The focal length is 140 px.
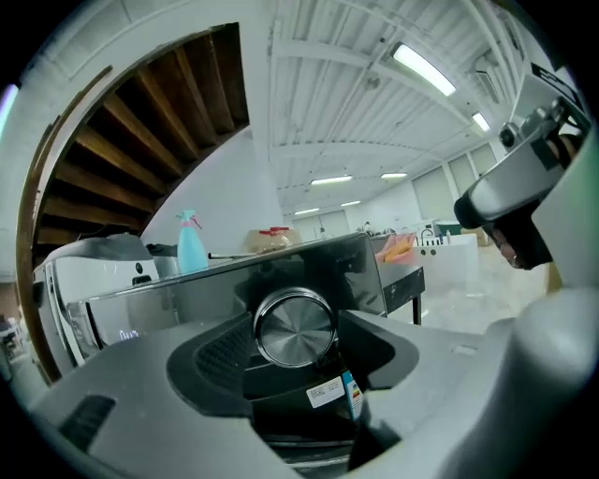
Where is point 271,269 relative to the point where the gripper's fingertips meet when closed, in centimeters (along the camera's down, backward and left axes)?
(-2.8, -0.6, 3.1)

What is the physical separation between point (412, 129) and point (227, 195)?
147.82 inches

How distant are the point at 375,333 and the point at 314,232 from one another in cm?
571.3

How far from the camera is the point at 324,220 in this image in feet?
19.004

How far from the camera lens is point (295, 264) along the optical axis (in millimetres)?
121

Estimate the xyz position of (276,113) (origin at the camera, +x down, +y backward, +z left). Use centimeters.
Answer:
(-174.5, -156.4, 31.4)

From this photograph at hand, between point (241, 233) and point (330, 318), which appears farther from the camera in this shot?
point (241, 233)

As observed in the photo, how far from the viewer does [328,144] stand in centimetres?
249.5

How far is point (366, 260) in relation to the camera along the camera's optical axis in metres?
0.140

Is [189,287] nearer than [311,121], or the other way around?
[189,287]

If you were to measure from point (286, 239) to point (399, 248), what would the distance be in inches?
83.87

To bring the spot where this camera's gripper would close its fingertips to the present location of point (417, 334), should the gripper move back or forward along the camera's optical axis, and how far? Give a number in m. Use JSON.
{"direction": "back", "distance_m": 0.061}

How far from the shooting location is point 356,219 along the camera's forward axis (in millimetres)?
6639

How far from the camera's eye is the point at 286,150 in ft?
7.719

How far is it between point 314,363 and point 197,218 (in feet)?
5.774

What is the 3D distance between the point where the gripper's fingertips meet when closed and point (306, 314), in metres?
0.011

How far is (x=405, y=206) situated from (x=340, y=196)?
2847 mm

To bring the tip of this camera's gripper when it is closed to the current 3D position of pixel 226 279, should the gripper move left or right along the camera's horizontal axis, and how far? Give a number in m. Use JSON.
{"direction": "left", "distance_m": 0.067}

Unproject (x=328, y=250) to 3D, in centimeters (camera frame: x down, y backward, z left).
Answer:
(1.0, -13.0, -2.7)

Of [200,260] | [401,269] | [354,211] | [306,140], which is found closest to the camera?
[200,260]

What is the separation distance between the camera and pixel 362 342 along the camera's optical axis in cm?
6.6

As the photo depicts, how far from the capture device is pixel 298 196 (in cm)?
497.1

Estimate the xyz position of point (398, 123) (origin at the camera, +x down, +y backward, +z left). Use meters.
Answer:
(-2.236, -1.915, -1.889)

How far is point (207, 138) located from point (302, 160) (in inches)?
82.55

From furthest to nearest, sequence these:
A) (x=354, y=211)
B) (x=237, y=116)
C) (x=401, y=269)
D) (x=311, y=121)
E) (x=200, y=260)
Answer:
(x=354, y=211), (x=311, y=121), (x=237, y=116), (x=401, y=269), (x=200, y=260)

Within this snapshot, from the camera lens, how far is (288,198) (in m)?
4.955

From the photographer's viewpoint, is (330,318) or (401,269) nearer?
(330,318)
